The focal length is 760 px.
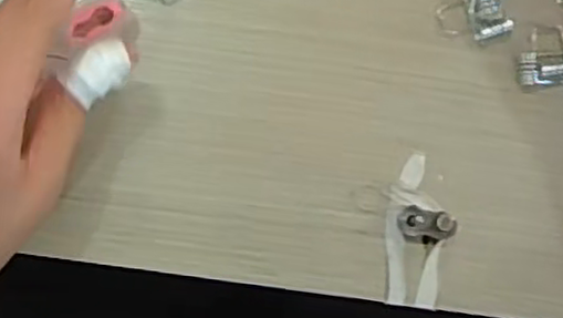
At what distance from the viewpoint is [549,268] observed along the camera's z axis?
31.8 centimetres

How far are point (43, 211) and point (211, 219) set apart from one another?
7.3 cm

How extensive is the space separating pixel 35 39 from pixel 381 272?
162mm

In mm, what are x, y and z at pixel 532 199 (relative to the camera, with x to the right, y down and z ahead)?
(103, 17, 318)

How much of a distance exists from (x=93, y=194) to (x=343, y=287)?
0.108 m

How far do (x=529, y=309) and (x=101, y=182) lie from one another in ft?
0.601

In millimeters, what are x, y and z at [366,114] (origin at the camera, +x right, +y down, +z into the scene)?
(35, -18, 318)

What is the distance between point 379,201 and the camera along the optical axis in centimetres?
31.5

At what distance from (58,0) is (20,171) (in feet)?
0.184

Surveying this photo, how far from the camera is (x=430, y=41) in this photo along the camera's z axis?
1.055 feet

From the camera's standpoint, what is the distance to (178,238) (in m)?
0.308

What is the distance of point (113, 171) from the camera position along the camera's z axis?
305mm

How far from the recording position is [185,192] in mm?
312

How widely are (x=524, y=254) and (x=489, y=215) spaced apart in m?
0.022

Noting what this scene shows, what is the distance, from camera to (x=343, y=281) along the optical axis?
31.2 centimetres

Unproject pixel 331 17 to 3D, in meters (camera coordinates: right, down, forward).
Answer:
(0.020, -0.058, 0.320)

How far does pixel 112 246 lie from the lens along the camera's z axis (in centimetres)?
30.1

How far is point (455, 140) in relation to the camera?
317mm
